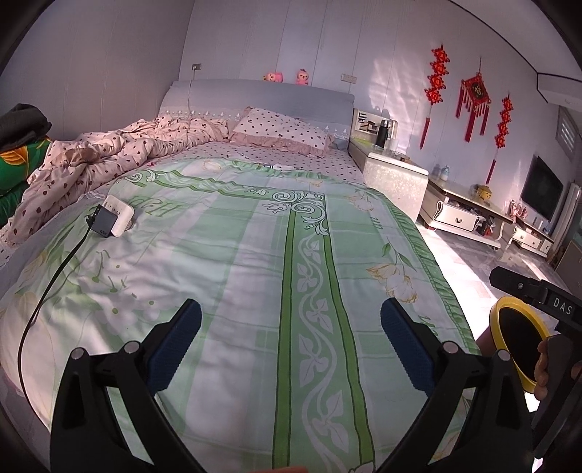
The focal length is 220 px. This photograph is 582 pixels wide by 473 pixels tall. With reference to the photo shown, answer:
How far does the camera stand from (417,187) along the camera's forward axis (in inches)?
49.42

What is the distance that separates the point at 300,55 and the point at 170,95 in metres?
1.45

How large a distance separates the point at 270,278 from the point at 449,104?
282.9 cm

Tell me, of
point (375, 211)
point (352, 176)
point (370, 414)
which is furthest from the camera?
point (352, 176)

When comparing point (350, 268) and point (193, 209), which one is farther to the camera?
point (193, 209)

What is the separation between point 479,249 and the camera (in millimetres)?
1804

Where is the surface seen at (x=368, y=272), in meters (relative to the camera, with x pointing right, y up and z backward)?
(0.147, -0.070, -0.413)

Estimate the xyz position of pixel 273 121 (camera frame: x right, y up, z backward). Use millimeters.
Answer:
(-149, 922, -1626)

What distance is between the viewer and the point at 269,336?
10.70 inches

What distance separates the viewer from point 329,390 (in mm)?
206

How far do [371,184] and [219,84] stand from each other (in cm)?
182.5

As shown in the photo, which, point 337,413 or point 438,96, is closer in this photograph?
point 337,413

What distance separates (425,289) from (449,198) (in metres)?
1.92

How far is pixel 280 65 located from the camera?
1.84 metres

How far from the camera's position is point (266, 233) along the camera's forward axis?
1.627 ft

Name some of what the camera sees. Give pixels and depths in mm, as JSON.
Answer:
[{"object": "charger", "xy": [115, 217], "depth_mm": 399}]

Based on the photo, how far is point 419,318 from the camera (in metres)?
0.30

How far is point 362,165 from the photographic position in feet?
4.28
